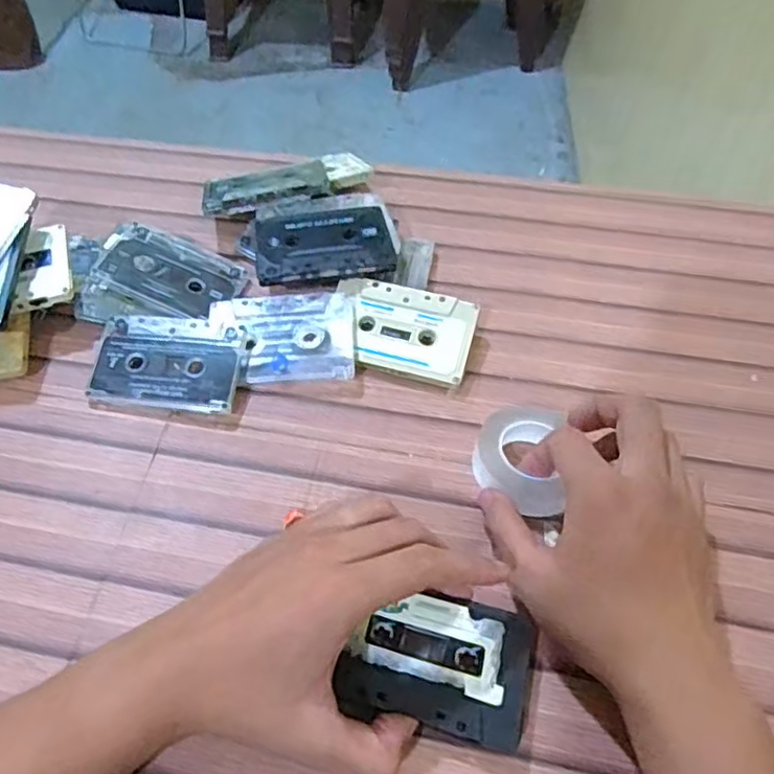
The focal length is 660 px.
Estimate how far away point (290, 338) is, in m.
0.451
